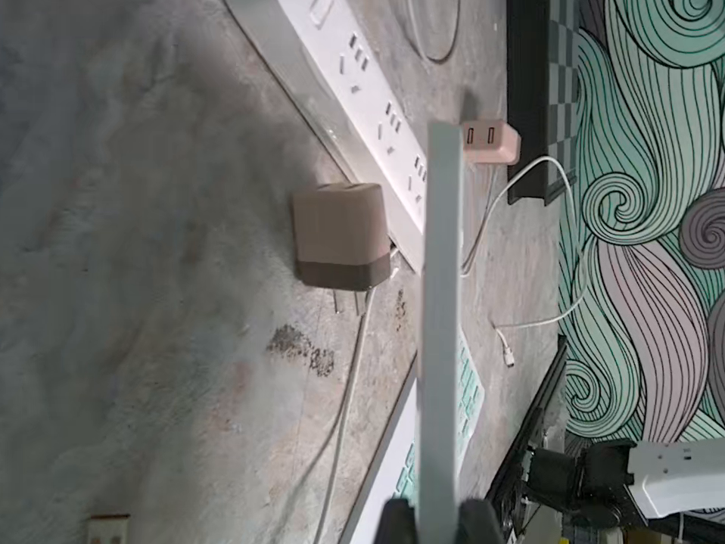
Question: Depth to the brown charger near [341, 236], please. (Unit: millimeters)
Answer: 232 mm

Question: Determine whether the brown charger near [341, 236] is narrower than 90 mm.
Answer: yes

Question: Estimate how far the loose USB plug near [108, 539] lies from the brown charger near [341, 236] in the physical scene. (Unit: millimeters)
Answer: 131 mm

